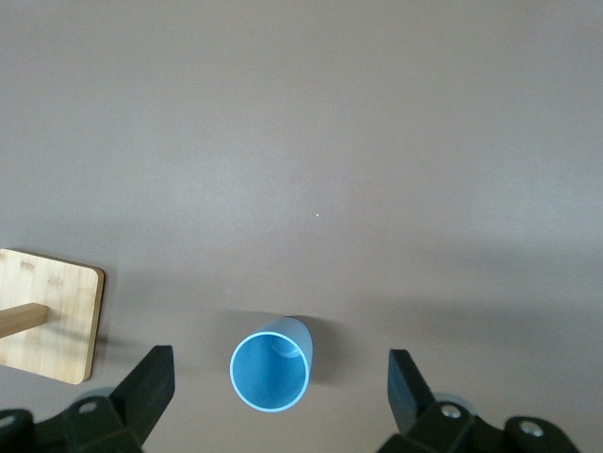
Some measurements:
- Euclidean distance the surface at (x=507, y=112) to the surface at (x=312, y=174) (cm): 23.4
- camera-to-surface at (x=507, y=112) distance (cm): 41.4
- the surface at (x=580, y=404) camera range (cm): 41.1
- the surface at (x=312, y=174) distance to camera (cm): 44.7
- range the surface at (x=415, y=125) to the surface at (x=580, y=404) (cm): 36.8
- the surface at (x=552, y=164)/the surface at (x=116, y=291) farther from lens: surface at (x=116, y=291)
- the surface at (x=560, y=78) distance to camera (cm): 40.5
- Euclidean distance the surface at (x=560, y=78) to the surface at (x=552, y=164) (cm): 9.6
